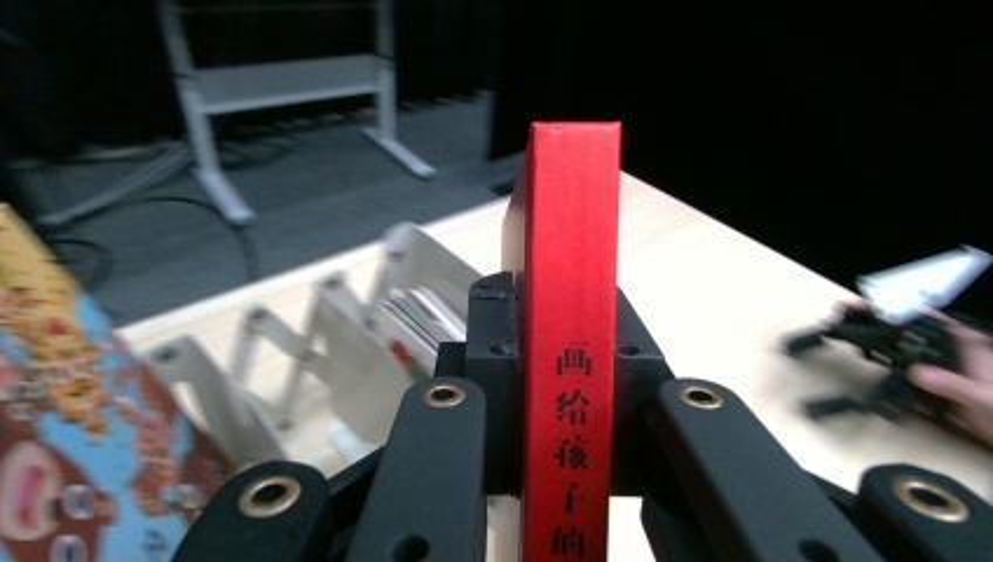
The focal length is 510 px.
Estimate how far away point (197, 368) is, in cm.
28.2
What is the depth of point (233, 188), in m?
1.890
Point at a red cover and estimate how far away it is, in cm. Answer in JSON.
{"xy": [560, 221], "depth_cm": 6.9}
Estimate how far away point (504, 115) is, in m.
1.844
